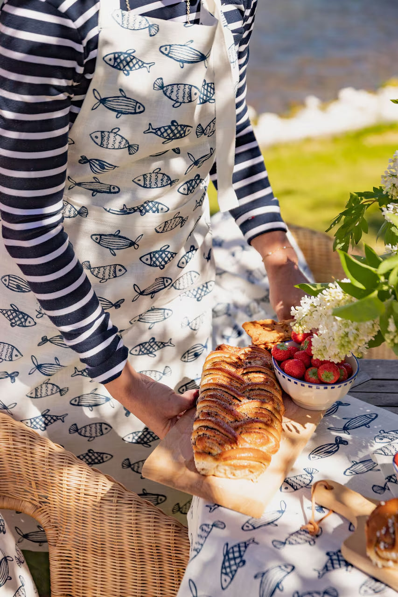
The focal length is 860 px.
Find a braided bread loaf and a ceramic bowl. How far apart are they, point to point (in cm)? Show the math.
Braided bread loaf: at (236, 413), depth ≈ 141.5 cm
Ceramic bowl: at (315, 390), depth ≈ 143.8 cm
Gap in the image plane ≈ 13.7 cm
Depth gap = 143.8 − 141.5 = 2.3 cm
Distance = √(gap in the image plane² + depth gap²) = √(13.7² + 2.3²) = 13.9 cm
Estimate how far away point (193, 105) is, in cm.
151.0
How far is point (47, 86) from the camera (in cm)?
134.1
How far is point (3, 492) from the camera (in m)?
1.758
